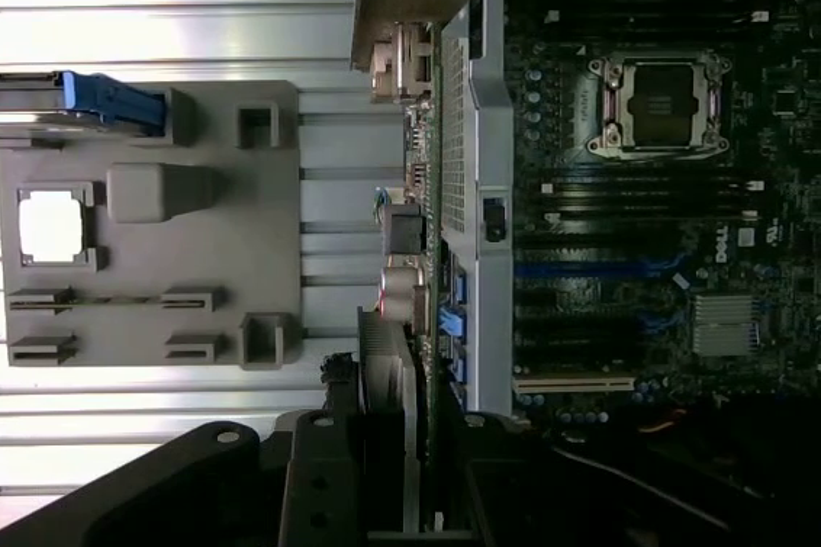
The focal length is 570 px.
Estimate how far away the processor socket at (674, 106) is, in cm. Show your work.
True size ≈ 8.4 cm
Edge pixels: (602, 105), (719, 107)
Size in pixels = √((719 − 602)² + (107 − 105)²) = 117 px
Distance from the camera = focal length × true size ÷ size in pixels = 570 × 8.4 ÷ 117 = 40.9 cm
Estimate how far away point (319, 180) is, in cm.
42.2
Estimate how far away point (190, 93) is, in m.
0.411
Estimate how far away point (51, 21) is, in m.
0.412
